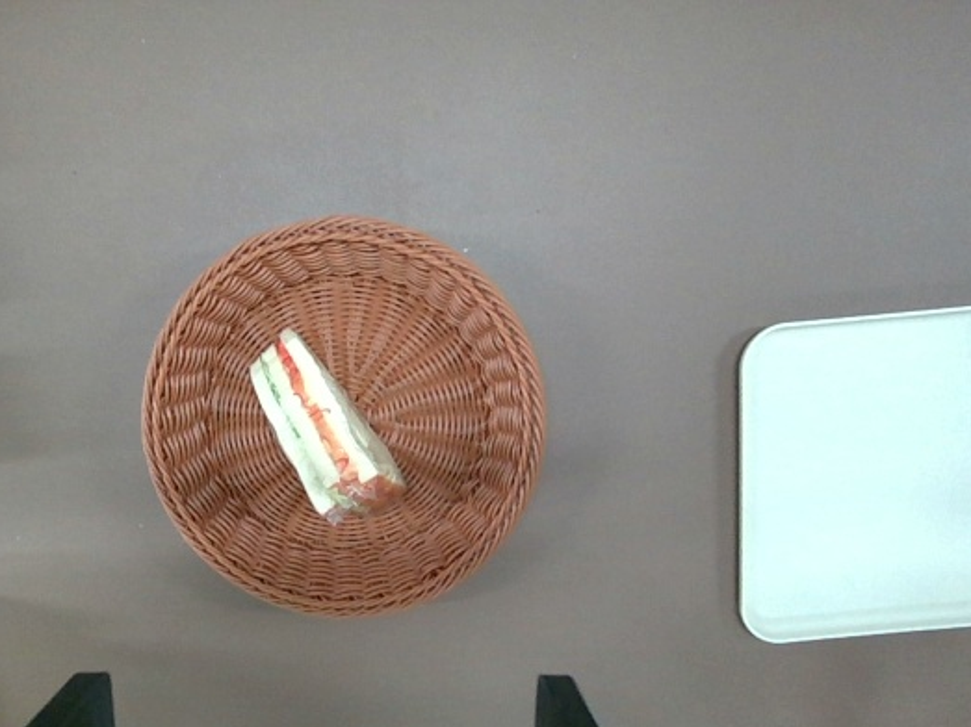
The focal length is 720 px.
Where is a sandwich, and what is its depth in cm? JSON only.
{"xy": [325, 433], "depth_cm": 47.7}
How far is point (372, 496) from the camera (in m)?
0.47
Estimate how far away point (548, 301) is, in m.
0.56
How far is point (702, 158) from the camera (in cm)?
53.9
